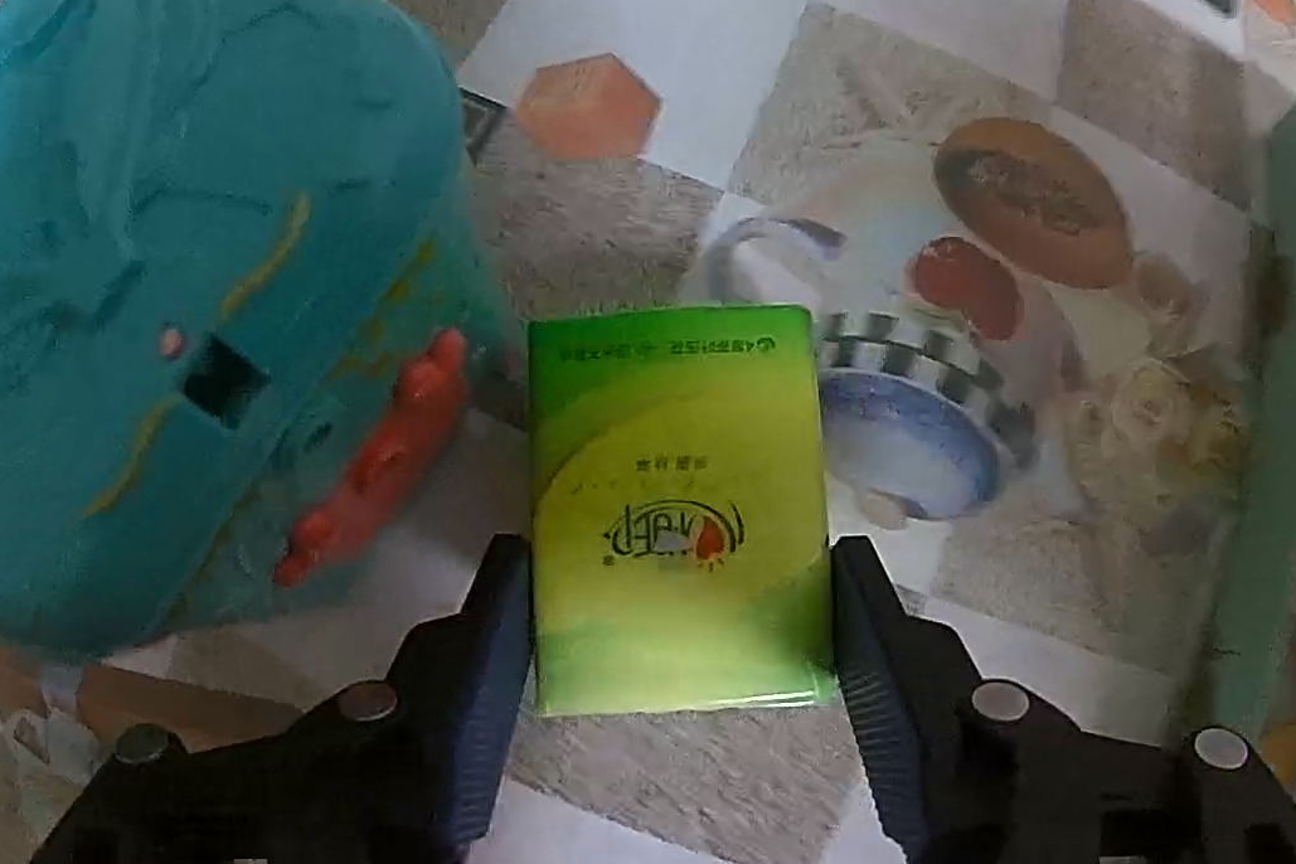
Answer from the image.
1. In standard image coordinates, where y grows downward, which of the green tissue pack or the teal plush cube near (x=150, y=301) has the larger y value?
Options: the green tissue pack | the teal plush cube
the green tissue pack
2. If the green tissue pack rolls and bumps the teal plush cube near (x=150, y=301), does the teal plush cube near (x=150, y=301) get pushed right or left as the camera sees it?
Options: left | right
left
3. Would a stick that only spans the distance from the camera to the green tissue pack be long enough to touch the teal plush cube near (x=150, y=301) from the camera?
Options: no | yes
yes
4. Moving straight at a fixed speed, which of the teal plush cube near (x=150, y=301) or the green tissue pack would take the camera fewer seconds to touch?
Options: the green tissue pack | the teal plush cube
the teal plush cube
5. Going by the picture, should the teal plush cube near (x=150, y=301) be shifted left or right to make it more off-centre?
Options: right | left
left
